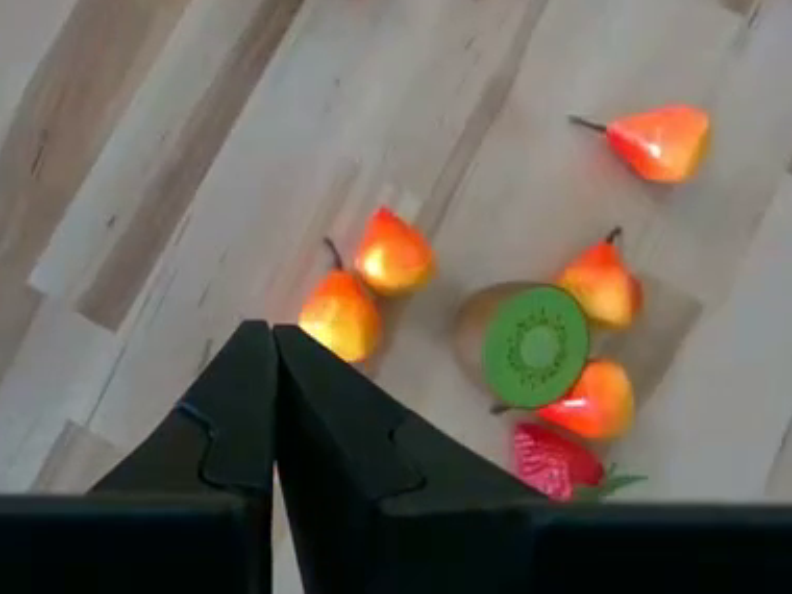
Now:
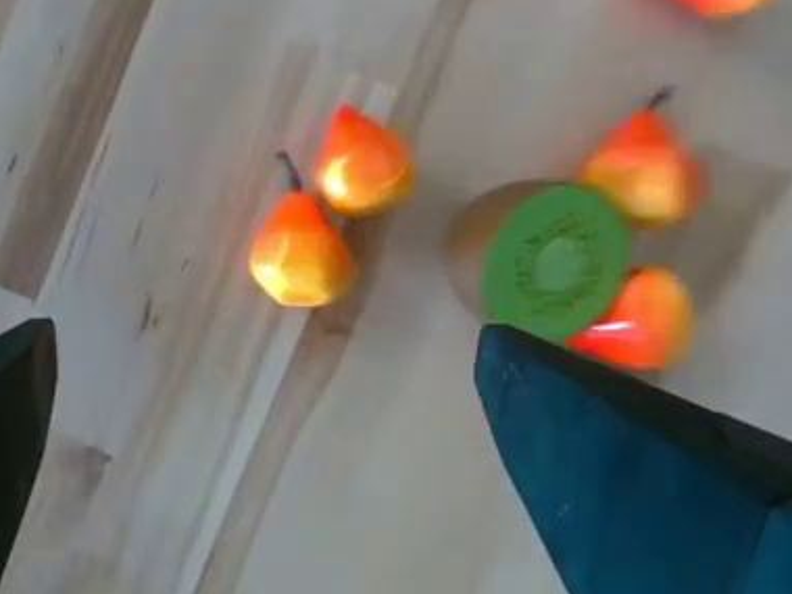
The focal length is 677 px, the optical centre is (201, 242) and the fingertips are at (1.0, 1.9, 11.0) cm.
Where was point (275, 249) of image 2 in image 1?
[325, 310]
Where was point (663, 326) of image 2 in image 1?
[612, 406]
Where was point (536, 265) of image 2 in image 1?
[521, 346]
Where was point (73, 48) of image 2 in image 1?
[175, 136]
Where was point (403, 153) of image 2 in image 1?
[426, 248]
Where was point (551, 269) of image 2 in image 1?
[531, 350]
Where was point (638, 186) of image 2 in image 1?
[598, 296]
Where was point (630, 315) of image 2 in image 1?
[587, 395]
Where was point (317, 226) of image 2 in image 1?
[356, 296]
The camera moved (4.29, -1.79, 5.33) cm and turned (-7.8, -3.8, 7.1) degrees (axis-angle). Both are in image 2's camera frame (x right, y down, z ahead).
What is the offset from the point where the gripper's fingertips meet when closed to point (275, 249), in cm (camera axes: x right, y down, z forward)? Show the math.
Match in image 1: (325, 310)
Lens distortion: small
Without the rotation = (325, 310) rotated by (7.8, 3.8, -7.1) degrees = (373, 199)
Parallax in x = 373 - 275 = 98 px
Pixels from centre = 373 - 201 = 172 px
Depth = (focal length * move right - pixels from centre * move ahead) / parallax = (677 * 4.29 - 172 * 5.33) / 98 = (2904.33 - 916.76) / 98 = 1987.57 / 98 = 20.3 cm
Right of the camera = (x - centre x) * depth / focal length = (275 - 201) * 20.3 / 677 = 2.2 cm
Down from the camera = (y - centre y) * depth / focal length = (249 - 242) * 20.3 / 677 = 0.2 cm
From the fingertips = (right, down, depth) - fingertips = (2.2, 0.2, 20.3) - (1.0, 1.9, 11.0) = (1.2, -1.7, 9.3) cm
Between the fingers? no
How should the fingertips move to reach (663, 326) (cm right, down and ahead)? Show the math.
Match in image 1: (612, 406)
Lens distortion: small
Without the rotation = (612, 406) rotated by (7.8, 3.8, -7.1) degrees = (680, 261)
Parallax in y = 261 - 326 = -65 px
Pixels from centre = 261 - 242 = 19 px
Depth = (focal length * move down - pixels from centre * move ahead) / parallax = (677 * (-1.79) - 19 * 5.33) / (-65) = (-1211.83 - 101.27) / (-65) = -1313.1 / (-65) = 20.2 cm
Right of the camera ~ 14.0 cm
Down from the camera ~ 2.5 cm
From the fingertips = (right, down, depth) - fingertips = (14.0, 2.5, 20.2) - (1.0, 1.9, 11.0) = (13.0, 0.6, 9.2) cm
Between the fingers? no
